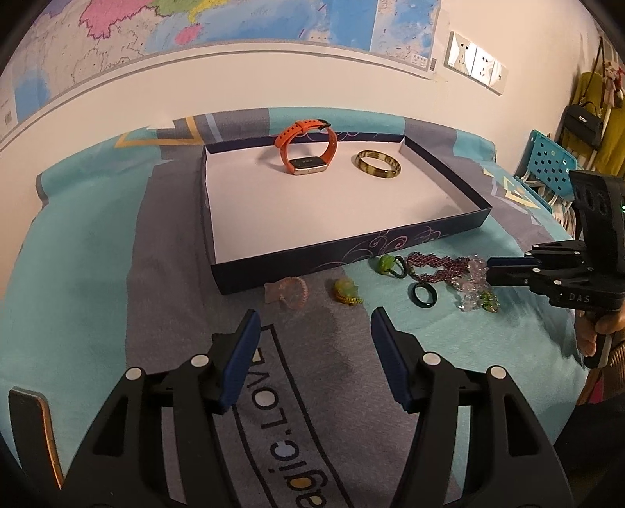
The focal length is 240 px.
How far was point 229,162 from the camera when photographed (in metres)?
0.260

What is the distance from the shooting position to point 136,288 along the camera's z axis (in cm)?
14.2

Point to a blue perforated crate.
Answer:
(547, 160)

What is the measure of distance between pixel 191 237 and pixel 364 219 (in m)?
0.155

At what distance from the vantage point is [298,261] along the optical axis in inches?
6.14

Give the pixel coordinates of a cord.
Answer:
(386,263)

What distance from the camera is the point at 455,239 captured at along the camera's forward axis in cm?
22.3

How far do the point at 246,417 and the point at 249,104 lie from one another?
1.220ft

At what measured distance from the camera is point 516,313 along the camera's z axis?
16.6 centimetres

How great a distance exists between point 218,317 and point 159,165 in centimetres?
24.1

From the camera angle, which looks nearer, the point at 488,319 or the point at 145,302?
the point at 145,302

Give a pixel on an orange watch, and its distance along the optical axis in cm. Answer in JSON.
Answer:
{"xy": [307, 150], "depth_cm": 29.1}

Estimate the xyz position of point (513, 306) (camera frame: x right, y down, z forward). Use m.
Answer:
(0.194, 0.053, 0.171)

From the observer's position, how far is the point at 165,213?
19.6 centimetres

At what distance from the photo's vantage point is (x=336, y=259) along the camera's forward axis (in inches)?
6.75

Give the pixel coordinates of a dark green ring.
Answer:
[422,294]

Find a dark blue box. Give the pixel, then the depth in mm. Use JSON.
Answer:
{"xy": [332, 256], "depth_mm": 167}

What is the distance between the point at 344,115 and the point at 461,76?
31.2 cm

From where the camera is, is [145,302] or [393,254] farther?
[393,254]

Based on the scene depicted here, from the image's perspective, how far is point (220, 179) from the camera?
240 millimetres

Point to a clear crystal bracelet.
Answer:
[474, 287]

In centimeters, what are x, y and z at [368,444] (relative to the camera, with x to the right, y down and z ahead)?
(3.0, 10.6, 9.9)
